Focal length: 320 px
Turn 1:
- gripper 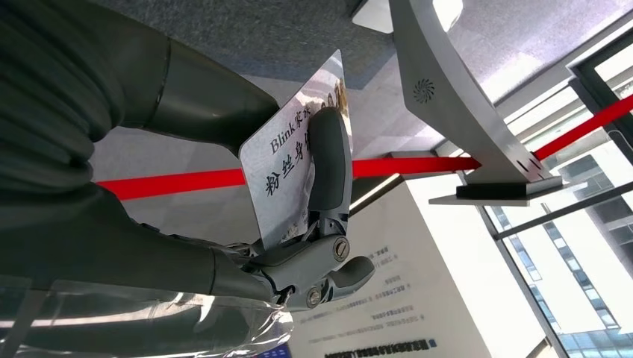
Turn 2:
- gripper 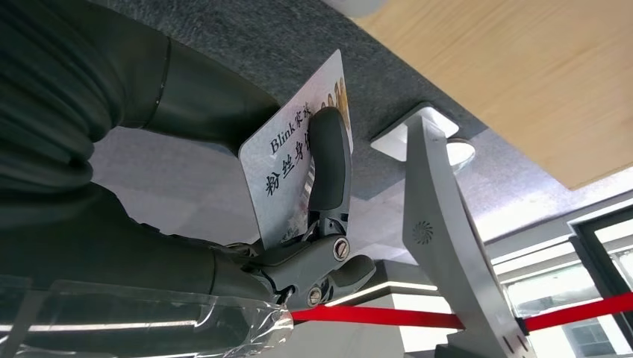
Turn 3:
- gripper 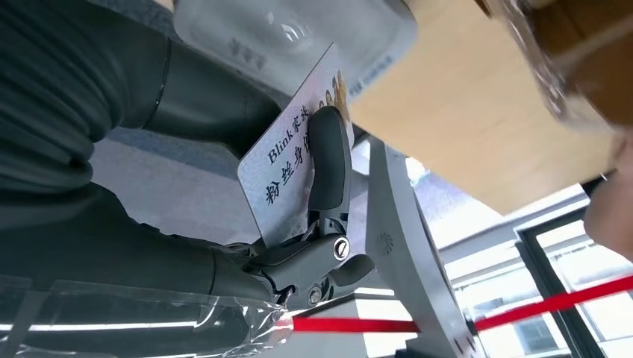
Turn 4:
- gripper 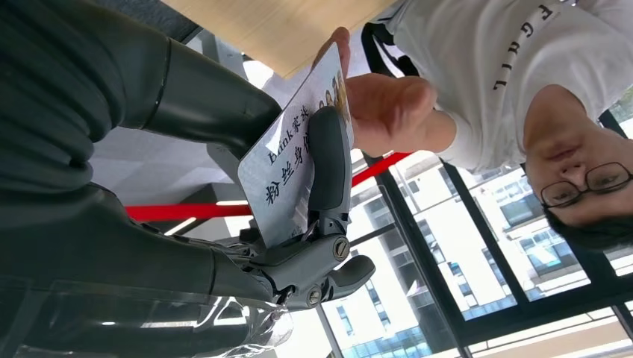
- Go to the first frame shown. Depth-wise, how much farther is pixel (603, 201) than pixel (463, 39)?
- 0.99 metres
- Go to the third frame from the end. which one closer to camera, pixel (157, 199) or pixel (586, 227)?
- pixel (157, 199)
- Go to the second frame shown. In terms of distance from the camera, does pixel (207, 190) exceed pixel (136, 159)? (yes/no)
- yes
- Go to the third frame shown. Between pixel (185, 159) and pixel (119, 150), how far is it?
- 0.26 metres
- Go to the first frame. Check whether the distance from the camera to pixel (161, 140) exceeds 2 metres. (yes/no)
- no
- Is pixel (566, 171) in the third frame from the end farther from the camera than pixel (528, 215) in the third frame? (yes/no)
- no
